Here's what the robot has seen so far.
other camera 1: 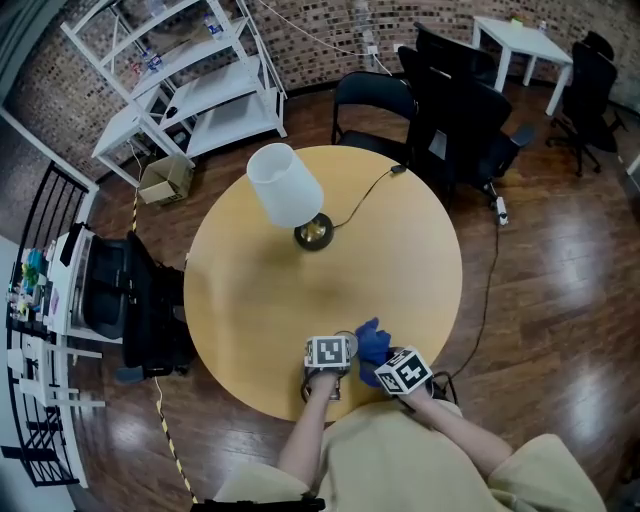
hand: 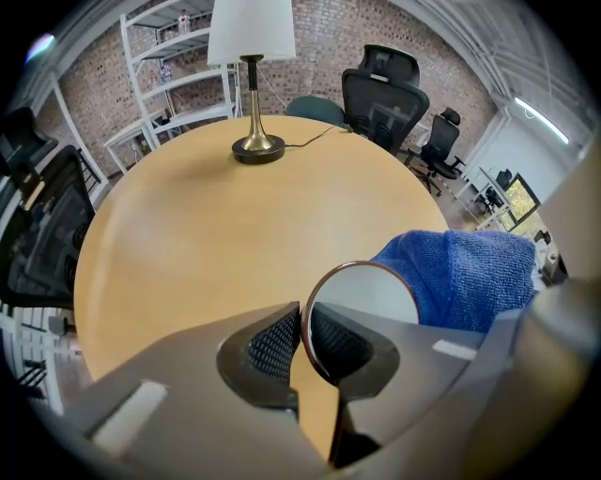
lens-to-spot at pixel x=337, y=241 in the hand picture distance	8.1 inches
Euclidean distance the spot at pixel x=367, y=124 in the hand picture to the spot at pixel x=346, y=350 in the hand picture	41.7 inches
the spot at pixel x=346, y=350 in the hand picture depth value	2.6 inches
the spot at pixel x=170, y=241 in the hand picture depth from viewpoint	7.0 inches
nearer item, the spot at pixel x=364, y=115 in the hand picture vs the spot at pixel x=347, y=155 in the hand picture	the spot at pixel x=347, y=155 in the hand picture
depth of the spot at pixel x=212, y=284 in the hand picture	6.2 inches
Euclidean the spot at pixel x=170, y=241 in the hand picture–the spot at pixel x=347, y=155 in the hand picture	17.6 inches
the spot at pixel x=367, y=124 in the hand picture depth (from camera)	27.4 inches
